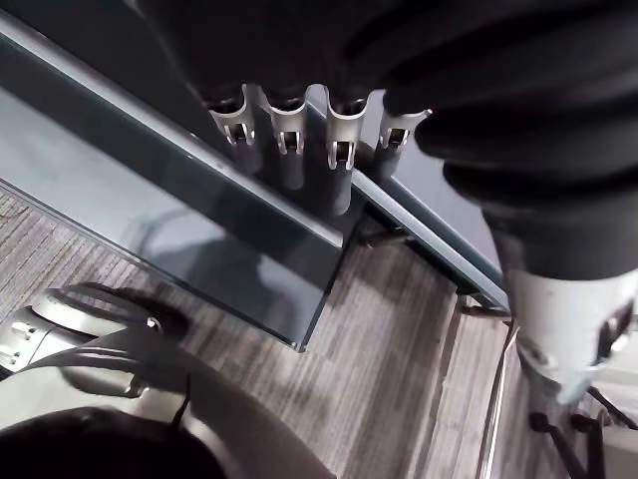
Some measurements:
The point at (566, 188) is 23.8 inches above the floor.
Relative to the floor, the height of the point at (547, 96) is 24.1 inches.
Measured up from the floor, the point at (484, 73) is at 23.9 inches.
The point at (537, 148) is 23.9 inches above the floor.
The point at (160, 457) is 17.7 inches above the floor.
